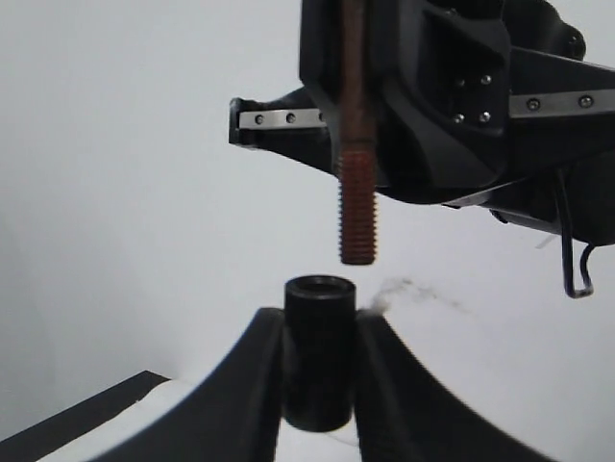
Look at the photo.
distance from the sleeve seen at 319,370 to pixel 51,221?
90.5 centimetres.
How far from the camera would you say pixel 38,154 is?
86.1 centimetres.
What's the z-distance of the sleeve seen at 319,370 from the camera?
10.8 centimetres.
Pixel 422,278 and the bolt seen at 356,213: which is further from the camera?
Pixel 422,278.
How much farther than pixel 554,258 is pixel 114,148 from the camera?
22.7 centimetres.
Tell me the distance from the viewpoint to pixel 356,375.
10.6 centimetres.
